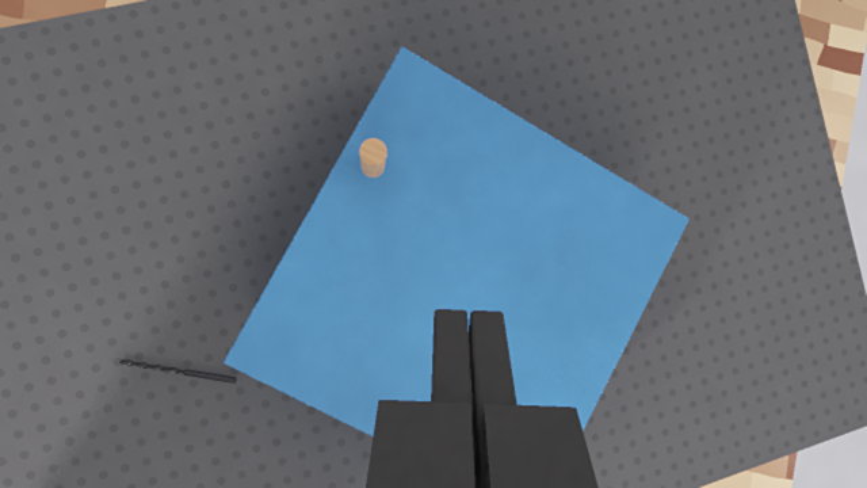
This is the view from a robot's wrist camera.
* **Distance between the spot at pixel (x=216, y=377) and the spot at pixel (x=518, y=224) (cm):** 17.8
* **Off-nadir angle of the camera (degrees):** 8
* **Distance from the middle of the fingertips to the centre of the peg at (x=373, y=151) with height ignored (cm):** 6.2
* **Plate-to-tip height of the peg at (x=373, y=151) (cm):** 3.1
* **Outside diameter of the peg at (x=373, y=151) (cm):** 1.0
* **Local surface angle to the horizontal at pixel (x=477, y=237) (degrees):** 0
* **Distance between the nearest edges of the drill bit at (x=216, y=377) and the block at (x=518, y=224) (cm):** 2.5
